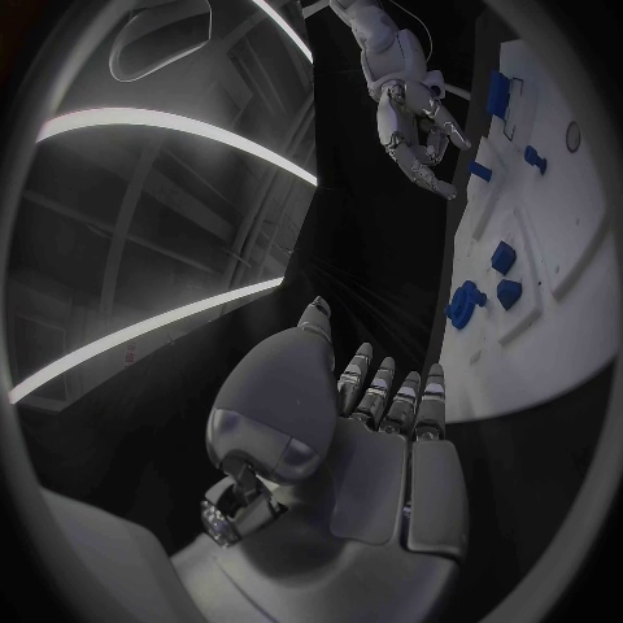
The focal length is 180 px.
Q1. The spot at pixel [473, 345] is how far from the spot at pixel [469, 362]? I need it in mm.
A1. 15

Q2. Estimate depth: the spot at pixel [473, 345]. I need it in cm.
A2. 13.9

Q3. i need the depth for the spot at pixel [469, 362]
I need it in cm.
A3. 13.8

